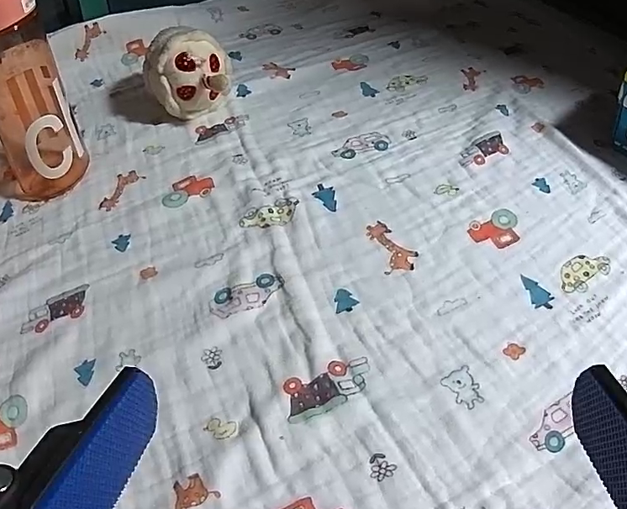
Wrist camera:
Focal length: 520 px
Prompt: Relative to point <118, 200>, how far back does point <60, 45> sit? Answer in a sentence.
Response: Subtracting the depth of point <118, 200> from that of point <60, 45> gives 0.122 metres.

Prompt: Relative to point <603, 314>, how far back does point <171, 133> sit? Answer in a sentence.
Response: Subtracting the depth of point <603, 314> from that of point <171, 133> gives 0.171 metres.

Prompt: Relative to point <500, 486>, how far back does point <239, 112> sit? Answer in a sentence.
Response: Subtracting the depth of point <500, 486> from that of point <239, 112> gives 0.253 metres.

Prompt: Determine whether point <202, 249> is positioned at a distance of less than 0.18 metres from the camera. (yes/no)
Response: No.

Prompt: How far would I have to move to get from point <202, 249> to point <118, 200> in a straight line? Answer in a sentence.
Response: From point <202, 249> to point <118, 200> it is 0.104 metres.

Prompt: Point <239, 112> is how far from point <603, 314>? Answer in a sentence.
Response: The actual distance between point <603, 314> and point <239, 112> is close to 0.372 metres.

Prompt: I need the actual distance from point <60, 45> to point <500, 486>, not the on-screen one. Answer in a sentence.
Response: Point <60, 45> and point <500, 486> are 0.625 metres apart.

